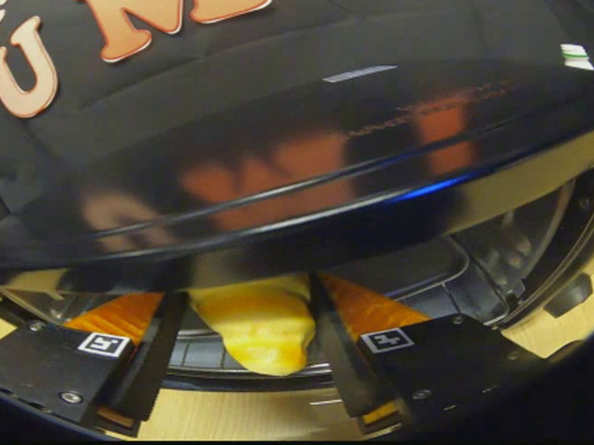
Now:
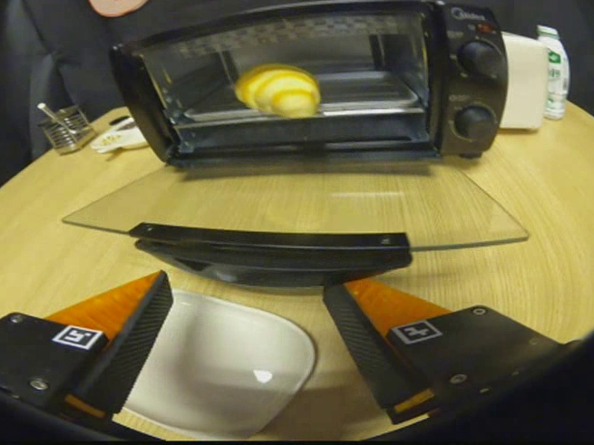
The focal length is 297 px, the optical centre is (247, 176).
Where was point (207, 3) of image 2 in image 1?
[125, 89]
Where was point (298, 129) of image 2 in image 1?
hidden
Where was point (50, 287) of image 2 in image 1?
out of view
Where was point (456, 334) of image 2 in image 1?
on the gripper
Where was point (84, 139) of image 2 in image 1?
hidden
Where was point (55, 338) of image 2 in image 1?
on the gripper
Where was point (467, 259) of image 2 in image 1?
out of view
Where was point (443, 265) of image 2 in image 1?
out of view
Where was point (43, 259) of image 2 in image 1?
out of view
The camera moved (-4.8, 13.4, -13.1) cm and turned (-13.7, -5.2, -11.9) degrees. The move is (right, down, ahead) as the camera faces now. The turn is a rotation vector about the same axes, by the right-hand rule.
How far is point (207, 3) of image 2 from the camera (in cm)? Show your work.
Same point in image 1: (125, 89)
Lens distortion: too large to triangulate
Depth by eye ≈ 66.3 cm
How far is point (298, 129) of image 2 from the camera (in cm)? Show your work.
Same point in image 1: hidden, so can't triangulate
Depth by eye ≈ 29.5 cm
